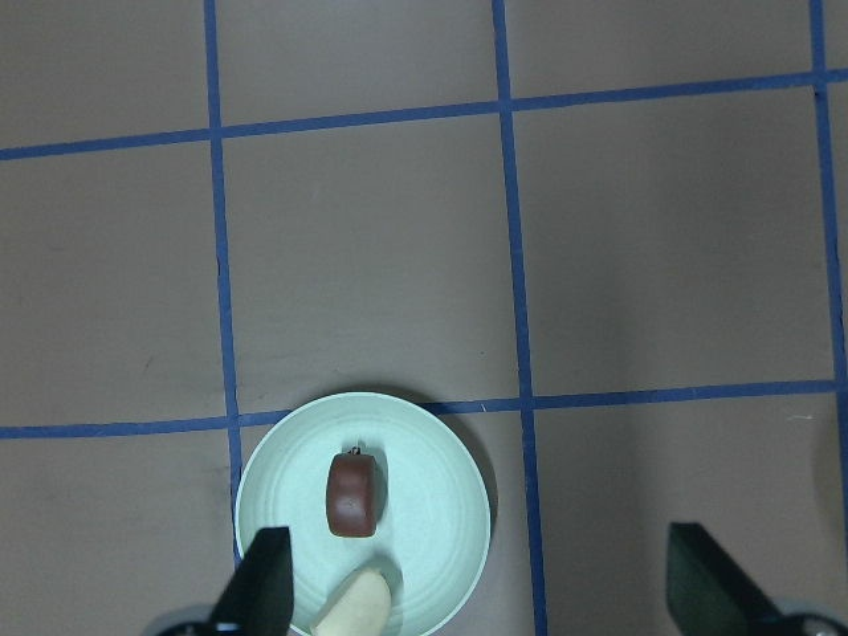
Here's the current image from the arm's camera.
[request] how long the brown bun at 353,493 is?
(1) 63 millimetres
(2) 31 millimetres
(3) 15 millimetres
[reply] (1) 63 millimetres
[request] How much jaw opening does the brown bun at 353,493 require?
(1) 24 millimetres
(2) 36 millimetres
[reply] (2) 36 millimetres
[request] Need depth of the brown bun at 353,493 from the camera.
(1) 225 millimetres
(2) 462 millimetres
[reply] (2) 462 millimetres
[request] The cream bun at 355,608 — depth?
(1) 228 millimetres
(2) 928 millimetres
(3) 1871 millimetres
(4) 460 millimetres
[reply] (4) 460 millimetres
